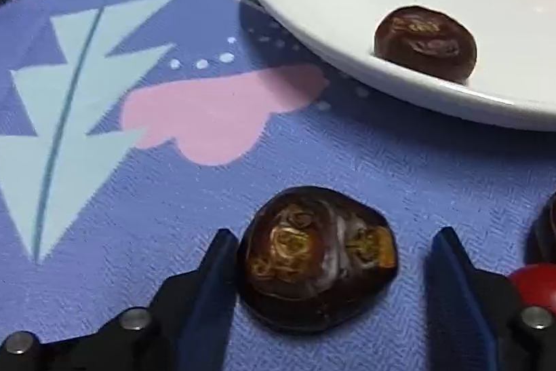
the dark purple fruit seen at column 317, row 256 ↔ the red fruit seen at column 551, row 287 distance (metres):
0.064
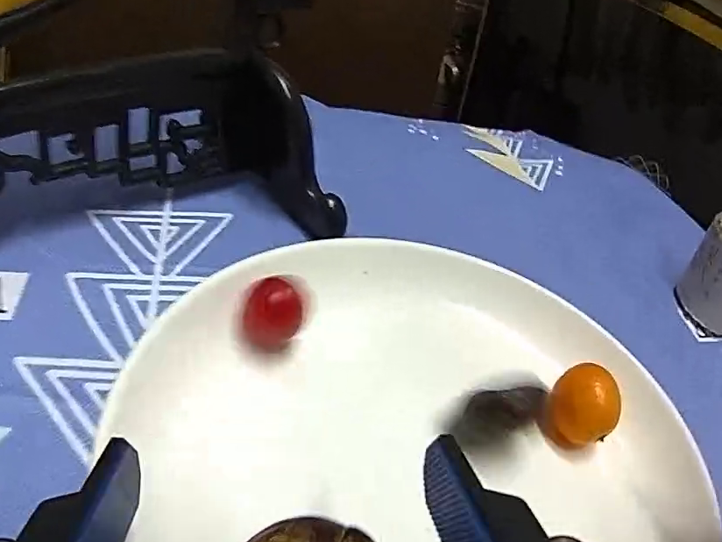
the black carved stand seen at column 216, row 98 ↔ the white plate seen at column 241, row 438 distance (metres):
0.198
